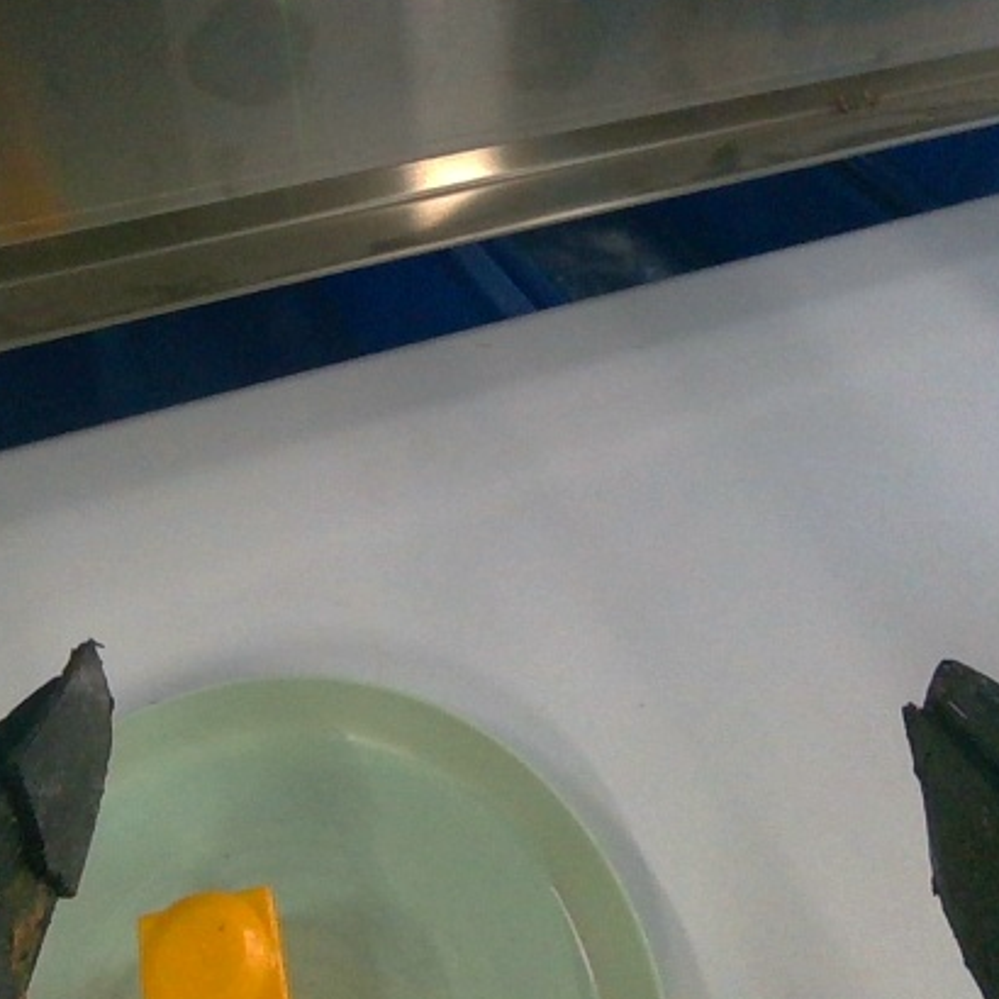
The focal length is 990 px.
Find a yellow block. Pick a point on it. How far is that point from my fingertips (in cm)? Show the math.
Where the fingertips would meet: pixel (506, 712), depth ≈ 10.0 cm
Yellow block: pixel (215, 970), depth ≈ 19.1 cm
Ahead = object depth - fingertip depth = 19.1 - 10.0 = 9.1 cm
Right of the fingertips ≈ -4.9 cm
Down from the fingertips ≈ 7.2 cm
Distance = √(ahead² + right² + down²) = √(9.1² + (-4.9)² + 7.2²) = 12.6 cm
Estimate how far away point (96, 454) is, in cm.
34.3
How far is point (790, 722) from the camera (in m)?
0.30
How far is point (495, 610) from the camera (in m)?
0.32
